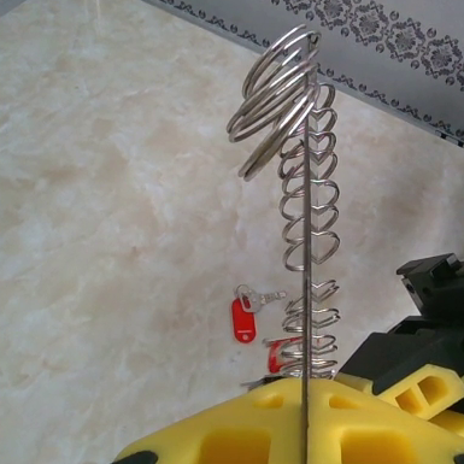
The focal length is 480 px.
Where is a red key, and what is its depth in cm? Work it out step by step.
Position in the image: (244, 322)
Opposite edges: (242, 307), (245, 343)
Span in pixels = sqrt((245 - 242)^2 + (343 - 307)^2) = 36 px
Actual span: about 3.7 cm
Depth = focal length * actual span / span in pixels = 480 * 3.7 / 36 = 49.3 cm
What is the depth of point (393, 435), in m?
0.07
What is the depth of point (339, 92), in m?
0.72
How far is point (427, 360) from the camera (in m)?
0.19
